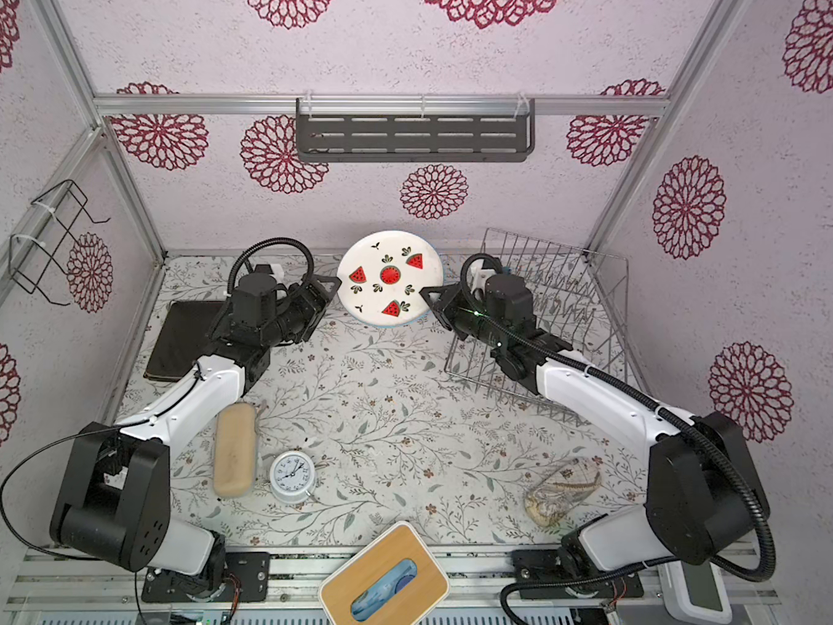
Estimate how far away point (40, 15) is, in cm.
78.9
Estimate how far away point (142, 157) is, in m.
1.053
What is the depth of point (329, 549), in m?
0.789
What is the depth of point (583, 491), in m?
0.822
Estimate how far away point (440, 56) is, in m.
0.883
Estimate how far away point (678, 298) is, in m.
0.977
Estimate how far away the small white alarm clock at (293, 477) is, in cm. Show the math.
Real size ≈ 8.7 cm
Edges: (269, 477), (317, 477)
Apparent size = 317 − 269 = 48 px
Focal length ≈ 460 px
Distance = focal length × real size / apparent size = 460 × 8.7 / 48 = 83.4 cm
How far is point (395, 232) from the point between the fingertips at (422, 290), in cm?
12.8
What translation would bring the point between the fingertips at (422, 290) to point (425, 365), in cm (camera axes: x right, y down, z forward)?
3.0, 16.6, 16.9
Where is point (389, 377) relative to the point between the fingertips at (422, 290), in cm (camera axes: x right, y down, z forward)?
-5.1, 18.8, 15.1
